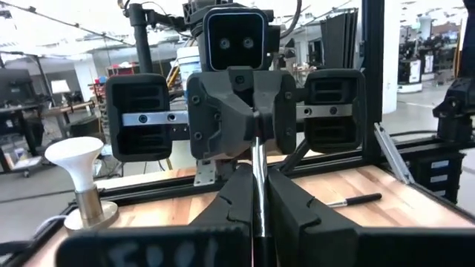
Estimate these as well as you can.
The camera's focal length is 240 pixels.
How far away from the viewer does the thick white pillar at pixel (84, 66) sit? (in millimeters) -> 4120 mm.
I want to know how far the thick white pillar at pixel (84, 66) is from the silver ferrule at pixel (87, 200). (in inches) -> Best guess: 179.1 in.
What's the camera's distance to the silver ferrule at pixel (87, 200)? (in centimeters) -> 47.4 cm.
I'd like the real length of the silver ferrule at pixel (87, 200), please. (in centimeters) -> Maybe 6.3 cm.
